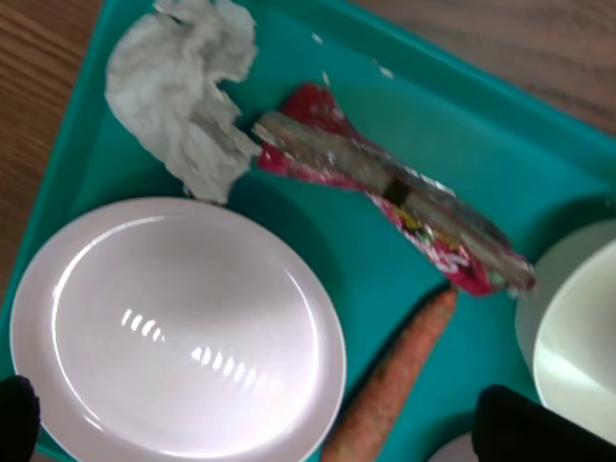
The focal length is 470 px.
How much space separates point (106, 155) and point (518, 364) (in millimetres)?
255

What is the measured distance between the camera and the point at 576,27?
0.233 metres

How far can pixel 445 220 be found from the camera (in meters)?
0.210

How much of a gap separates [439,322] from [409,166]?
0.083 meters

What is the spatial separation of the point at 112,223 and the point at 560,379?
0.756 feet

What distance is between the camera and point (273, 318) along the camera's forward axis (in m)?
0.261

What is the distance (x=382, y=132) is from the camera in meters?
0.239

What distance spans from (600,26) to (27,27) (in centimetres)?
27.8

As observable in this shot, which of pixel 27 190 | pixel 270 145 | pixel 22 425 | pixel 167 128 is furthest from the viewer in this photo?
pixel 27 190

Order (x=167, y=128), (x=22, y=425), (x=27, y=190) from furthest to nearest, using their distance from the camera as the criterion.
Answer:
(x=27, y=190) > (x=167, y=128) > (x=22, y=425)

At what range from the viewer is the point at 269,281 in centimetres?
25.4

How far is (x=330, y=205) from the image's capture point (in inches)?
9.77

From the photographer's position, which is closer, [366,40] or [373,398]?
[366,40]

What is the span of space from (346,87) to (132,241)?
137 millimetres

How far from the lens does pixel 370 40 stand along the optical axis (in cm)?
21.9

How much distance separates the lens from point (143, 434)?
0.280m

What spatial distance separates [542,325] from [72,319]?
244 mm

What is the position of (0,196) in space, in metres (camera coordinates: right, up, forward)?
(-0.172, 0.019, 0.243)

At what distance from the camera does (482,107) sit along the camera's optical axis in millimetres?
234

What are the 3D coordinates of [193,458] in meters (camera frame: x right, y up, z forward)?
(-0.072, -0.143, 0.282)

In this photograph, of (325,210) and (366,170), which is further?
(325,210)

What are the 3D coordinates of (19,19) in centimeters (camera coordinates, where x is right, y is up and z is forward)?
(-14.6, 10.7, 22.0)

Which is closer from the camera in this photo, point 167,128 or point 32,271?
point 167,128
